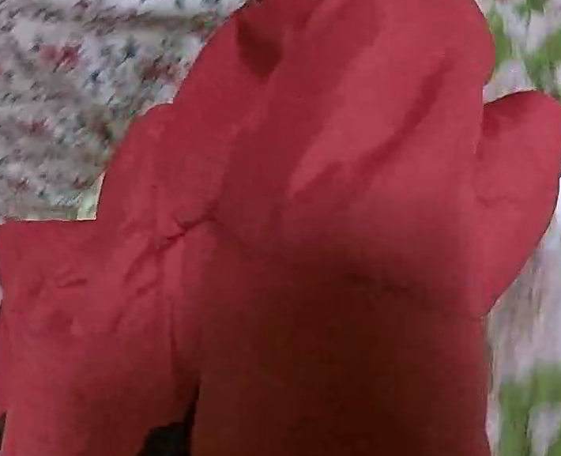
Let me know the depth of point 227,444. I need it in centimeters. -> 8.5
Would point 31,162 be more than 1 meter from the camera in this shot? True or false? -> False
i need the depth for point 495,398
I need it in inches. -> 6.7
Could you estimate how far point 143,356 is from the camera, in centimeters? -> 14.6
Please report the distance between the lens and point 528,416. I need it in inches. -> 6.0
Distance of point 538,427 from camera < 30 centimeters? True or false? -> True
